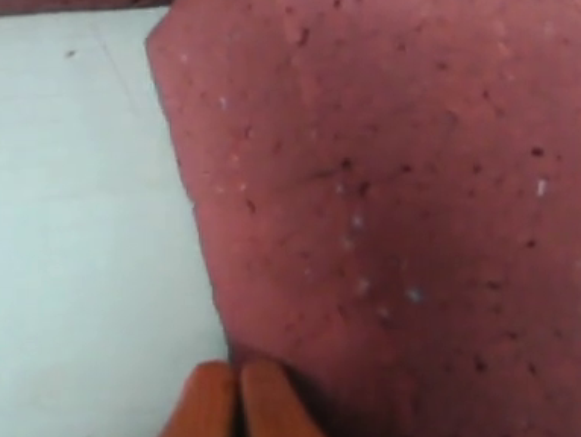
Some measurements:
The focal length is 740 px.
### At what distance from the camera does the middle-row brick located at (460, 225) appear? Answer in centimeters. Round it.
about 11 centimeters

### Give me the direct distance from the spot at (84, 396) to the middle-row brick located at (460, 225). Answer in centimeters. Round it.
about 7 centimeters

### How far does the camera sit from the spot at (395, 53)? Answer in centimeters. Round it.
about 11 centimeters

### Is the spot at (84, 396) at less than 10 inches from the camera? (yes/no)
yes

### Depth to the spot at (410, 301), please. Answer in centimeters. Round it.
about 10 centimeters

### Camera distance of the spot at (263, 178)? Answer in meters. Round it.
about 0.11 meters

